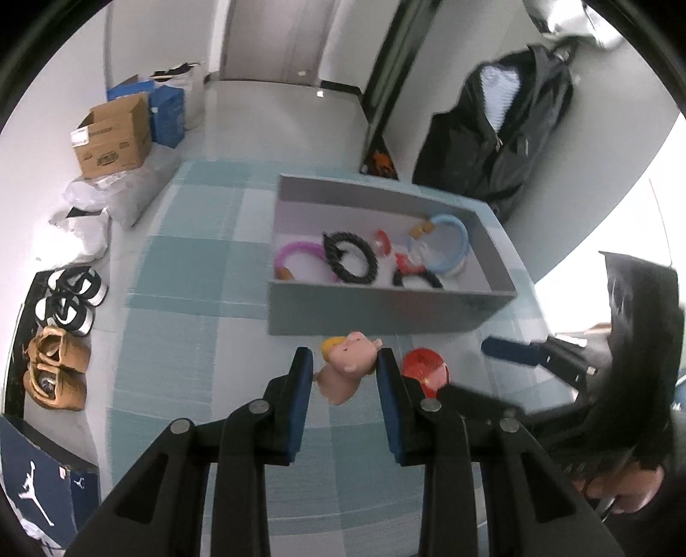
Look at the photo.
**Question:** How far would I have to move to get from the spot at (365,303) to the spot at (344,493) in a straight line, in meters?
**Answer:** 0.120

**Question:** How far would I have to move to get from the spot at (492,302) to the spot at (381,76) in a straight line, in meters?
**Answer:** 2.042

**Question:** How far would I have to move to get from the spot at (511,107) to the spot at (218,218) in a straight line, in meters?
**Answer:** 0.474

**Question:** Which one is deeper in the image, the spot at (218,218) or the spot at (344,493)?
**Answer:** spot at (218,218)

**Question:** Give me the range from the camera to the spot at (492,302). (in meters)
**Answer:** 0.174

**Question:** The spot at (381,76) or the spot at (365,303), which one's closer?
**Answer:** spot at (365,303)

